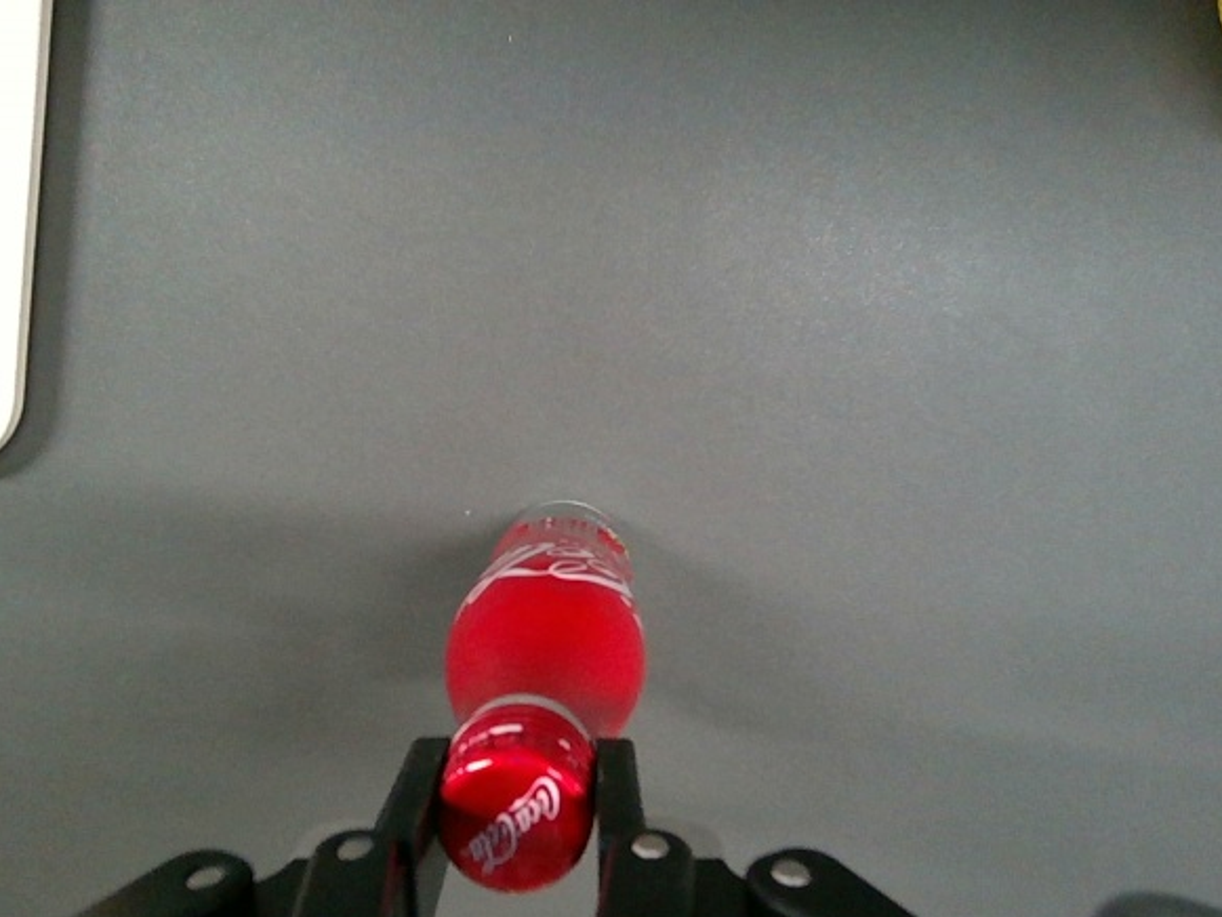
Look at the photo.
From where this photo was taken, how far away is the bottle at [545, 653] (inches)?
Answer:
7.1 inches
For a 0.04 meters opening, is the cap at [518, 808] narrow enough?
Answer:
yep
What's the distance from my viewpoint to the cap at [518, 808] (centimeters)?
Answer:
13.0 centimeters
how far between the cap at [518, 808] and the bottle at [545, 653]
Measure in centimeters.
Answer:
5.2 centimeters
